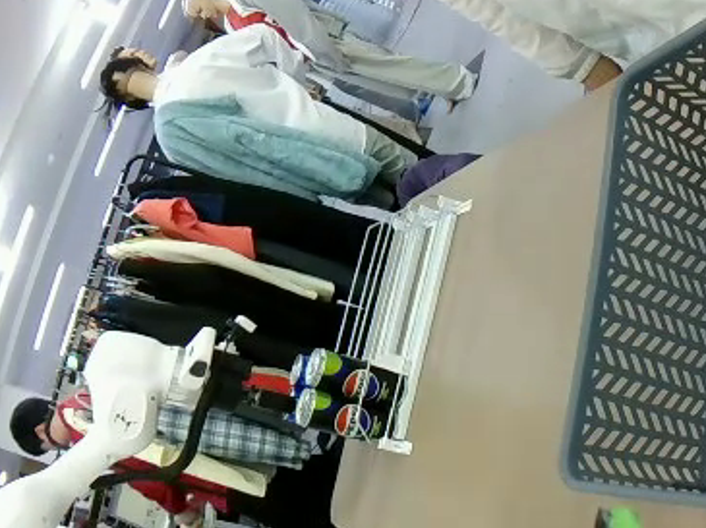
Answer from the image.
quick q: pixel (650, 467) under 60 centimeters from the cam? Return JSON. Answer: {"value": true}
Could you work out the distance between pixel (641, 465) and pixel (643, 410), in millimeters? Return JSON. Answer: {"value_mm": 37}
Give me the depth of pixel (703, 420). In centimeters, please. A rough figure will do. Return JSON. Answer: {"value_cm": 46}
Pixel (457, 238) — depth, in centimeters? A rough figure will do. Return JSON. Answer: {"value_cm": 105}
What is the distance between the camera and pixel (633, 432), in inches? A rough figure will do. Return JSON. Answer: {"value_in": 17}
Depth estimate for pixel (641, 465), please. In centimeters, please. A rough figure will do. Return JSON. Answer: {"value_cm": 43}
